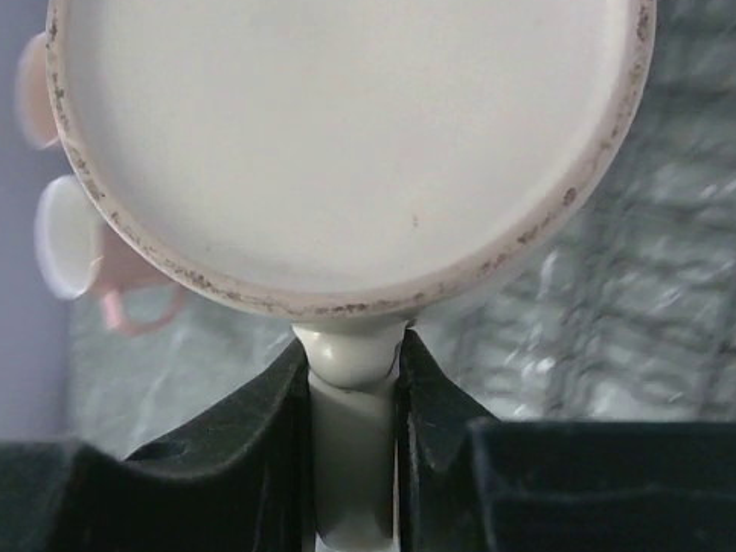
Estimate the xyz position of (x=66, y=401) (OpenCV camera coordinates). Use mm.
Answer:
(-345, 144, 694)

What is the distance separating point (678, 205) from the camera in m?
0.283

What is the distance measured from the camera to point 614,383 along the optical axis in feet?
1.013

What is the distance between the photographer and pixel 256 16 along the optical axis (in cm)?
9.6

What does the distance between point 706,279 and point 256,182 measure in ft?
0.844

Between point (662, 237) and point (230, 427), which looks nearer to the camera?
point (230, 427)

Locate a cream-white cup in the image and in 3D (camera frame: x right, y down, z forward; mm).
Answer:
(345,87), at (-4, -29, 93)

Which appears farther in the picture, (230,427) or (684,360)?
(684,360)

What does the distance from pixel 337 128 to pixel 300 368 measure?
49 mm

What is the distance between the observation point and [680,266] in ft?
0.935

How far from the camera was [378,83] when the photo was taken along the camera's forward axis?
3.66 inches

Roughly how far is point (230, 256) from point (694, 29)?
0.898 ft

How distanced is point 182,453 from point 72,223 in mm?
426

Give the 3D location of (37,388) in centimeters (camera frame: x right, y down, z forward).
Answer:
(-36.8, 12.4, 67.5)

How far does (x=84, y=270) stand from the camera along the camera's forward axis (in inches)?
17.41

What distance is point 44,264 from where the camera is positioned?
17.36 inches

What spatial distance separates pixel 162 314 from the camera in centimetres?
54.9

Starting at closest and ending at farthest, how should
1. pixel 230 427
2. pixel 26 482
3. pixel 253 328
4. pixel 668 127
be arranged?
pixel 26 482 < pixel 230 427 < pixel 668 127 < pixel 253 328
